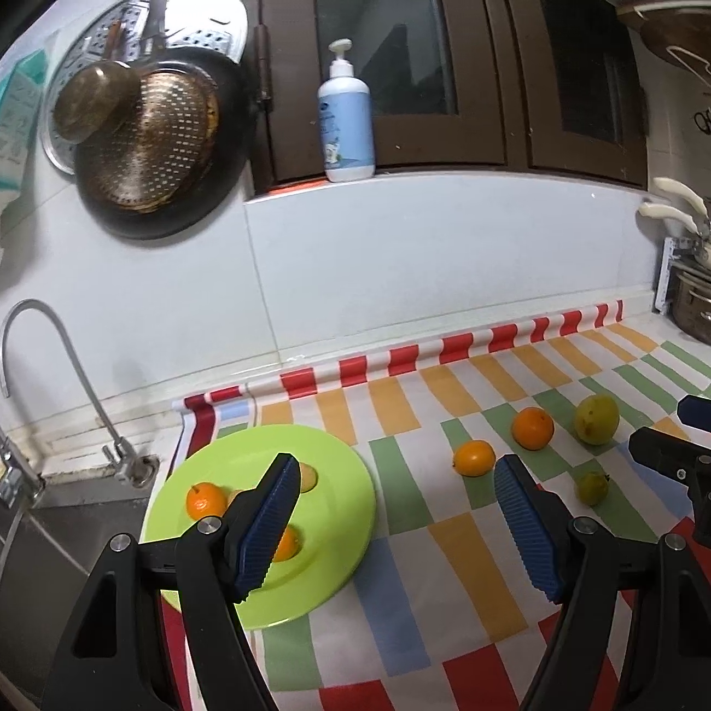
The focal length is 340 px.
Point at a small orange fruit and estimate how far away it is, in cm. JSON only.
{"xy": [474, 458], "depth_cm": 27.8}
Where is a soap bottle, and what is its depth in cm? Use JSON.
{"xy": [345, 121], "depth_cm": 29.6}
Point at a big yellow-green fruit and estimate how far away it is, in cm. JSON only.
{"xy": [597, 419], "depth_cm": 27.4}
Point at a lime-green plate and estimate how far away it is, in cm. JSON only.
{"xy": [341, 493], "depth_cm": 27.1}
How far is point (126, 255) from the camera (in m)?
0.282
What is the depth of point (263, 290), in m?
0.364
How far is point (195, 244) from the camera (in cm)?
31.1
